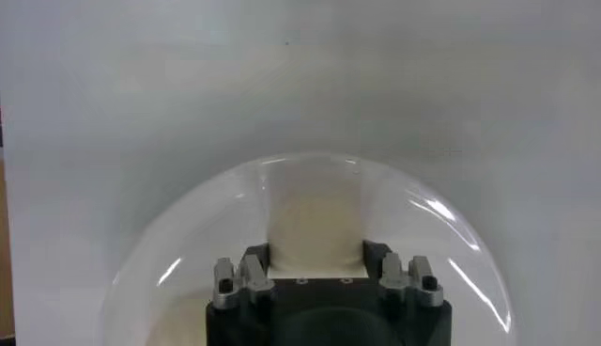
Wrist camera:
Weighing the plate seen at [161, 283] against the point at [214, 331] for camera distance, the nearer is the point at [214, 331].
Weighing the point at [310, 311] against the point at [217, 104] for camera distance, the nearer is the point at [310, 311].
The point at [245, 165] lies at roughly 24.4 centimetres from the camera.
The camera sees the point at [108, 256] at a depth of 24.5 centimetres.
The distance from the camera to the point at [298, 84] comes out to 24.3 centimetres.
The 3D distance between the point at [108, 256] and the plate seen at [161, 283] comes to 5.2 centimetres.
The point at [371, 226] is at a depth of 24.8 centimetres.
